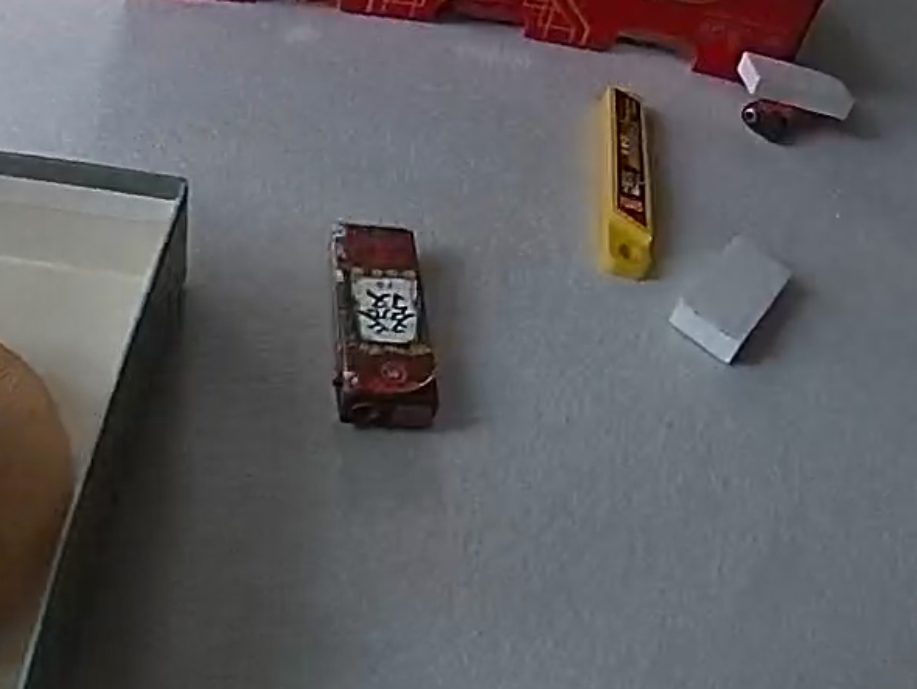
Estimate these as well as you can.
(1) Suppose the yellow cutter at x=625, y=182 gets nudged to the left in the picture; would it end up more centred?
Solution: Yes.
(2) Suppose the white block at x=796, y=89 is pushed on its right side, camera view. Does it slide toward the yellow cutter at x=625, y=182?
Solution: Yes.
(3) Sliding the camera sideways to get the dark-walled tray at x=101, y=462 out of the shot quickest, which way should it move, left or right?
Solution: Right.
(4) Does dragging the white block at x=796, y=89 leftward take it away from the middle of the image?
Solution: No.
